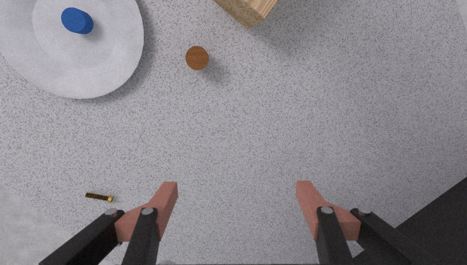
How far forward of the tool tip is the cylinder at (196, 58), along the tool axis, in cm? 20.3 centimetres.
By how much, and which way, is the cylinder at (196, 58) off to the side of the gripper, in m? Left: 0.049 metres.
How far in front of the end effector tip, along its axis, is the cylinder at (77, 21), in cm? 20.3 centimetres.
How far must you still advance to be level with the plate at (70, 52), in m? 0.221 metres.
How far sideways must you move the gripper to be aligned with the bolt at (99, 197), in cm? Left: 21.2 centimetres.
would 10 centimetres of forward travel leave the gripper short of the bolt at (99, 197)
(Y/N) Y.
